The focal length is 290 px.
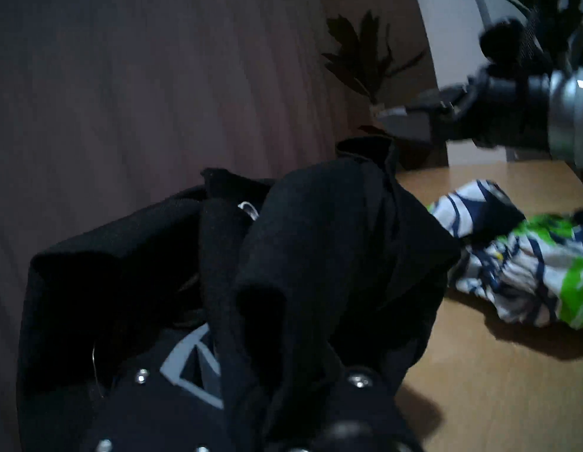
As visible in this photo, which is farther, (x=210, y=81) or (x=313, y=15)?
(x=313, y=15)

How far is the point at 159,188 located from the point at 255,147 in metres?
0.48

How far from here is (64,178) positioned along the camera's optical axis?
744mm

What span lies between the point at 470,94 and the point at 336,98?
64.69 inches

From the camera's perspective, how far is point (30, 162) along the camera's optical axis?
0.67m

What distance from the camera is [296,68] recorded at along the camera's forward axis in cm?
147.4

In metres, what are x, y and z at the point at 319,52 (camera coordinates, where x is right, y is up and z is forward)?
(0.172, 1.001, 1.624)

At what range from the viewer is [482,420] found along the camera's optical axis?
0.16 meters

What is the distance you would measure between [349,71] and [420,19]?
567mm

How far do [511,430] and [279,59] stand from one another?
1568 mm

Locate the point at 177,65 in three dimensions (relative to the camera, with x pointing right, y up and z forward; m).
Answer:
(-0.422, 0.617, 1.021)

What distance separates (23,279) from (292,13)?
1.71 m

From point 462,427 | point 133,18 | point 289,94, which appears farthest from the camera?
point 289,94

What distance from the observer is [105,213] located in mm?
829

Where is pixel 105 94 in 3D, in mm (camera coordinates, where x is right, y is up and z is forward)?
(-601, 438, 839)

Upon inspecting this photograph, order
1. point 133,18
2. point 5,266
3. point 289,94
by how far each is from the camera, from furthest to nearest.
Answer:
1. point 289,94
2. point 133,18
3. point 5,266

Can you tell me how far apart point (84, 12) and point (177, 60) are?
14.59 inches

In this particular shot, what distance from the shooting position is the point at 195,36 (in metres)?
1.07

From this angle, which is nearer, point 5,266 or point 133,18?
point 5,266

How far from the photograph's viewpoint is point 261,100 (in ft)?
4.25

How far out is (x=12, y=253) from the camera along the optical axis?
0.61 metres

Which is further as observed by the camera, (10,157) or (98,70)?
(98,70)

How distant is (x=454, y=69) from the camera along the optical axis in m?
1.00
